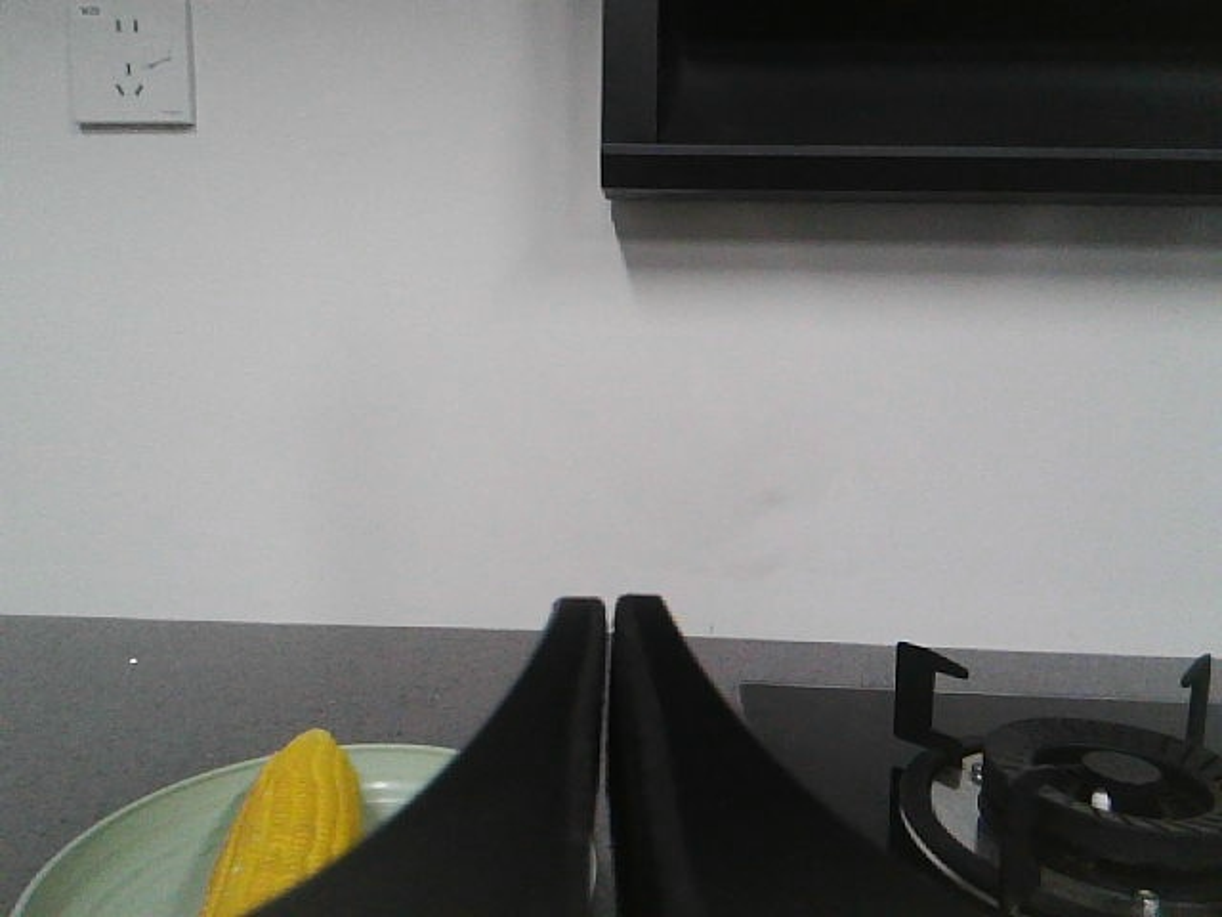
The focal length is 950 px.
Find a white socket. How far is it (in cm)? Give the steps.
Position in the image: (132, 63)
Opposite edges: (69, 65), (193, 65)
Apparent size = 193 - 69 = 124 px
True size ≈ 8.9 cm
Depth = focal length * true size / apparent size = 950 * 8.9 / 124 = 68.2 cm
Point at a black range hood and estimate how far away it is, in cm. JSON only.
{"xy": [917, 98], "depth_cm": 64.9}
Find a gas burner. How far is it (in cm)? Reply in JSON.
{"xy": [1089, 784], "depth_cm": 41.7}
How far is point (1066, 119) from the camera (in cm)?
64.7
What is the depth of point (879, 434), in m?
0.715
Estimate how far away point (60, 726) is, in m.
0.559
